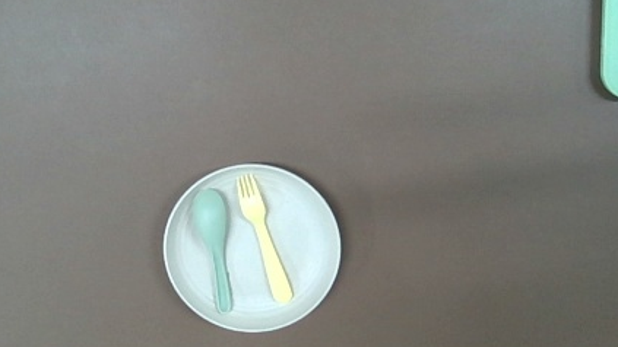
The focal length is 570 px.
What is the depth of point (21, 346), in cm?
67.9
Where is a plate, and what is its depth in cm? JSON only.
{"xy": [311, 226], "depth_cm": 65.1}
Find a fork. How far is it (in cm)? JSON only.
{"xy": [263, 244], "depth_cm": 65.1}
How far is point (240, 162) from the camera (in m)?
0.638
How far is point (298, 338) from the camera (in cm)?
68.3
